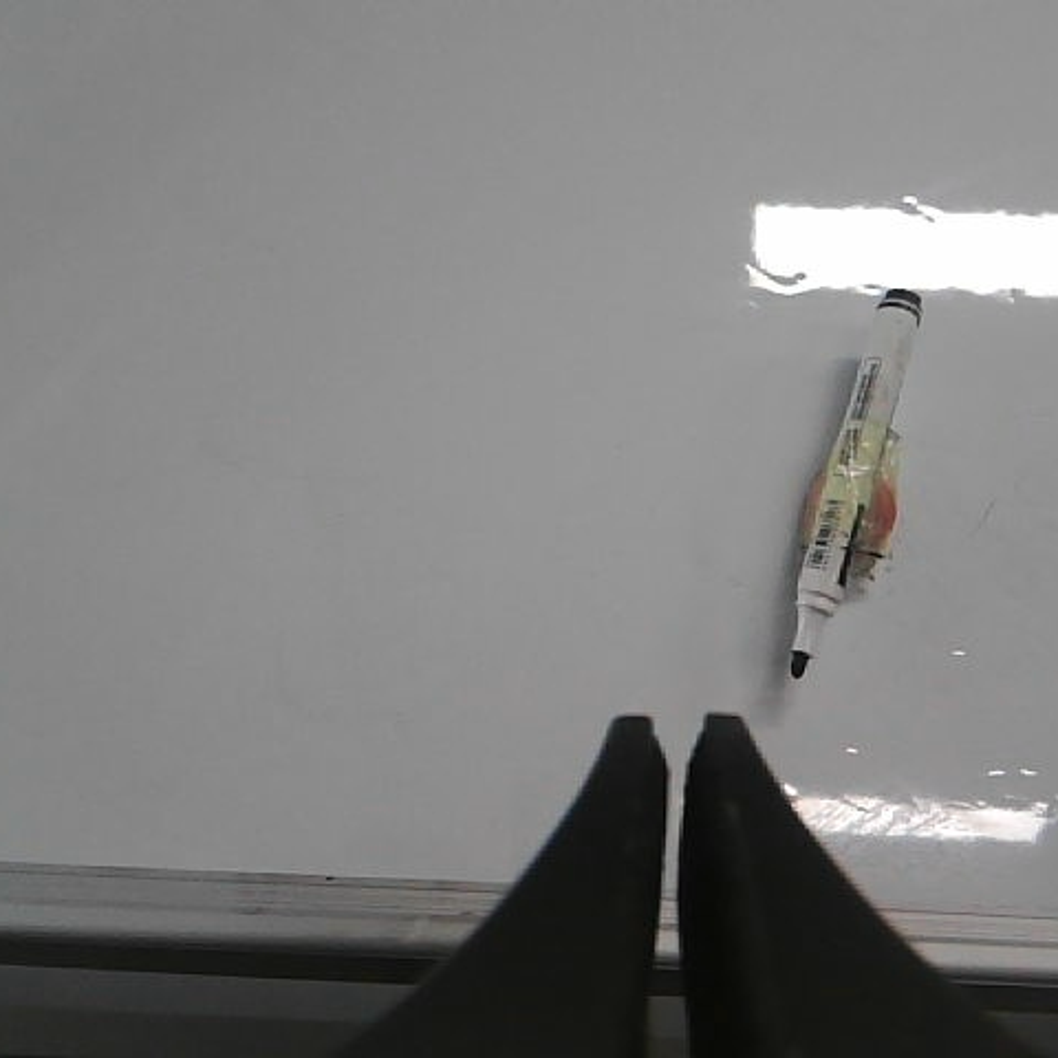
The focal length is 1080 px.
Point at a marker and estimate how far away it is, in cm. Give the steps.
Position in the image: (862, 441)
Opposite edges: (791, 673), (908, 292)
Apparent size = sqrt((908 - 791)^2 + (673 - 292)^2) = 399 px
Physical size: about 13.7 cm
Distance from the camera = focal length * physical size / apparent size = 1080 * 13.7 / 399 = 37.1 cm
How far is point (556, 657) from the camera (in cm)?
34.6
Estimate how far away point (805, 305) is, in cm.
39.6
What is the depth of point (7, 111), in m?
0.399
